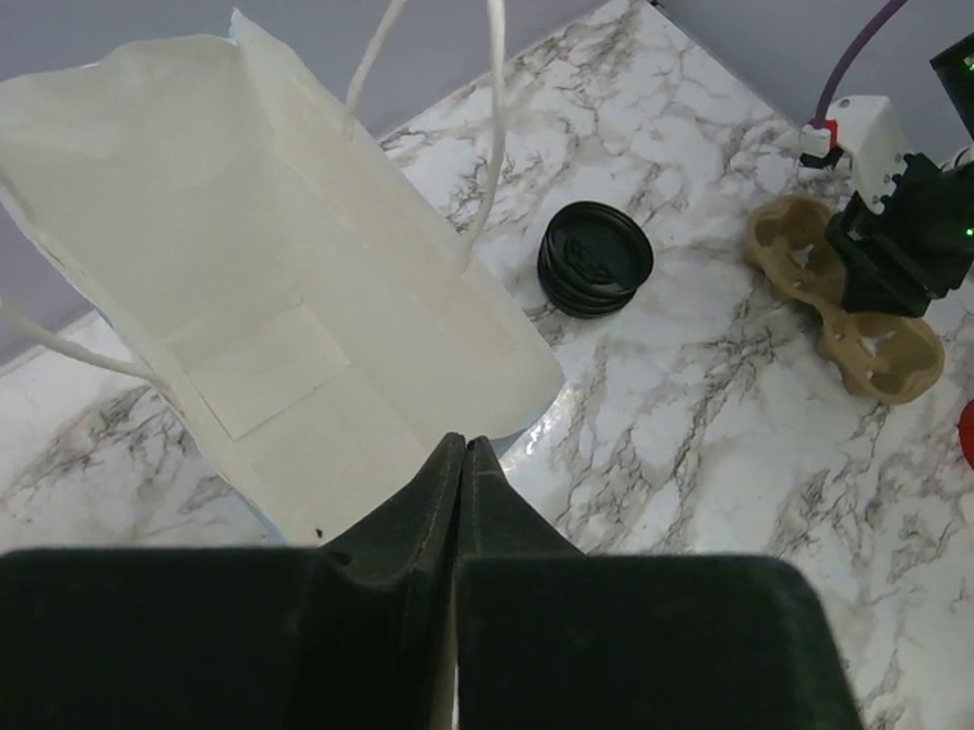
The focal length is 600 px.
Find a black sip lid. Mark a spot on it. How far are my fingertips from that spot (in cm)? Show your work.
Where the fingertips would meet: pixel (465, 447), depth ≈ 14.9 cm
Black sip lid: pixel (597, 254), depth ≈ 50.3 cm
Ahead = object depth − fingertip depth = 50.3 − 14.9 = 35.4 cm
Right of the fingertips ≈ 9.6 cm
Down from the fingertips ≈ -11.8 cm
Total distance = √(ahead² + right² + down²) = √(35.4² + 9.6² + (-11.8)²) = 38.5 cm
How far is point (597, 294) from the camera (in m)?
0.484
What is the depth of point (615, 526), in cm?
47.1
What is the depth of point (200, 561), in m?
0.033
